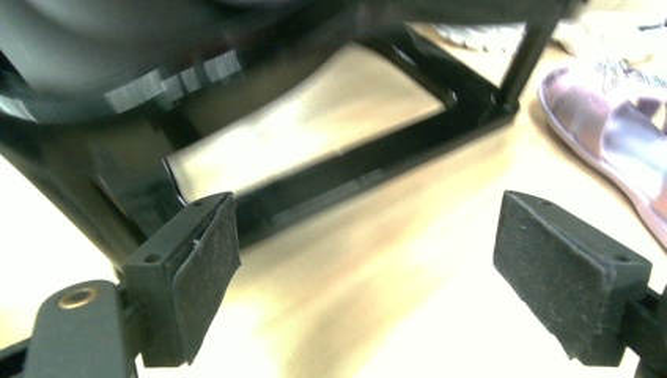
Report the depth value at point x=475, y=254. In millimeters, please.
180 millimeters.

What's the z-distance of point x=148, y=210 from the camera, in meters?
0.176 meters.

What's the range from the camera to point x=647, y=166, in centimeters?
20.7 centimeters.

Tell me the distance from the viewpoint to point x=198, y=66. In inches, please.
3.6 inches.

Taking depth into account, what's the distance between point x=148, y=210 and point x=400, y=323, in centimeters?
13.8 centimeters.

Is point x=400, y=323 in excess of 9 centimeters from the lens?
Yes.

